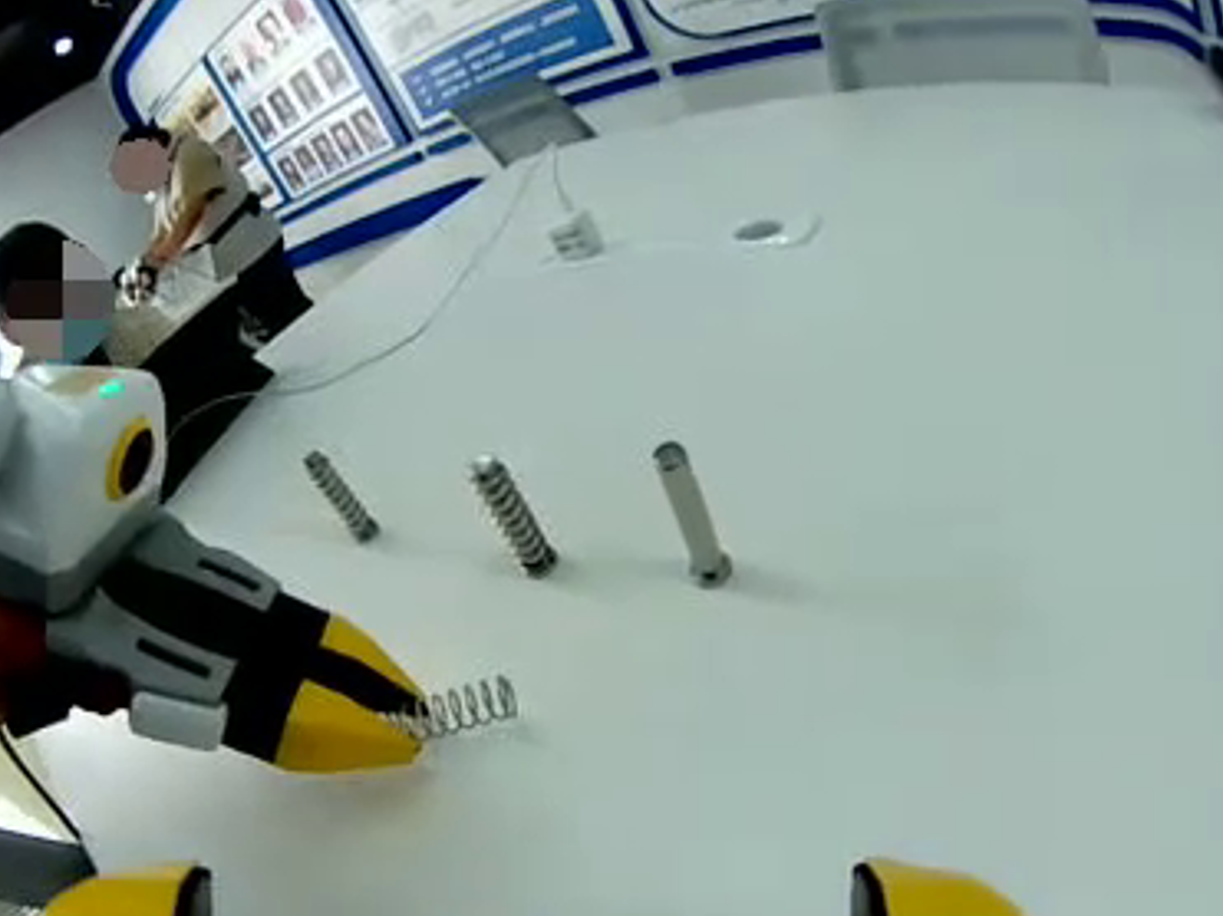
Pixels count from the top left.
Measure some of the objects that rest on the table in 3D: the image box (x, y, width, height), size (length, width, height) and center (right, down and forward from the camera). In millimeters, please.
1. metal bolt: [653, 442, 79, 145]; [14, 10, 55]; [29, 22, 241] mm

